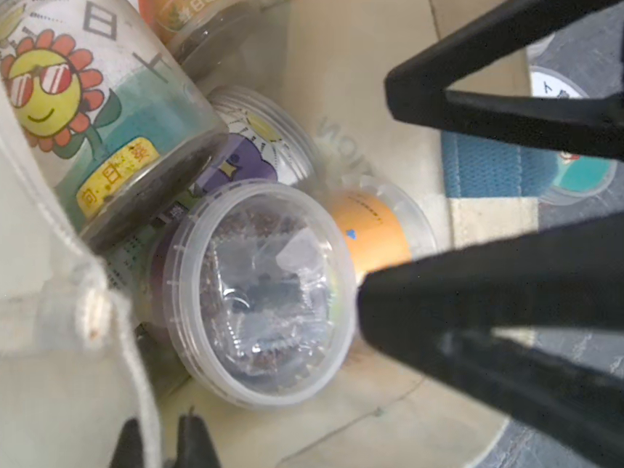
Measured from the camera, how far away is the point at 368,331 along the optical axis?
10.7cm

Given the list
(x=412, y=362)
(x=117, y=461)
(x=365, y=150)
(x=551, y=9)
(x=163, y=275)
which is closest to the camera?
(x=117, y=461)

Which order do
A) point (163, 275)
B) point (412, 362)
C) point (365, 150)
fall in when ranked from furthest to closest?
point (365, 150)
point (163, 275)
point (412, 362)

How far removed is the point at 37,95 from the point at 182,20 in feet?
0.49

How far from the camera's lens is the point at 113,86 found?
152 millimetres

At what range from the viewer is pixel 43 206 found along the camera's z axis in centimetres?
8.2

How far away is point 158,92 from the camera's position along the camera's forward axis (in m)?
0.16

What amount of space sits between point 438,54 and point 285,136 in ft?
0.37

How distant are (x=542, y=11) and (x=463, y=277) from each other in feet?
0.28

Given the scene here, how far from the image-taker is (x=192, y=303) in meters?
0.15

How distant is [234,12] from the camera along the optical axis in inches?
10.62

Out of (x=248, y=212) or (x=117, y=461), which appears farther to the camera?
(x=248, y=212)

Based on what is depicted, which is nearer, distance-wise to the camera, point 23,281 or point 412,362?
point 23,281

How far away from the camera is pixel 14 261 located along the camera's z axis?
0.290ft

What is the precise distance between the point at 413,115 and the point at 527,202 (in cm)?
7.4

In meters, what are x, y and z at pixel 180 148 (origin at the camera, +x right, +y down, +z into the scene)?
(-0.045, -0.027, 0.161)

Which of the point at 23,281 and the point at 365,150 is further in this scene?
the point at 365,150

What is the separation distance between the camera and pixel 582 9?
0.14m

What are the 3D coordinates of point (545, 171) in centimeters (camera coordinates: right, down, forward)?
(7.9, -2.3, 20.9)

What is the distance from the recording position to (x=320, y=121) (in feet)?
0.84

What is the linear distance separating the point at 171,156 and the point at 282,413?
8.7 centimetres

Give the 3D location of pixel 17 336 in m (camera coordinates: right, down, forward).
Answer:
(-0.059, 0.020, 0.090)

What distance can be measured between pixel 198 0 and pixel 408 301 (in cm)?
23.5
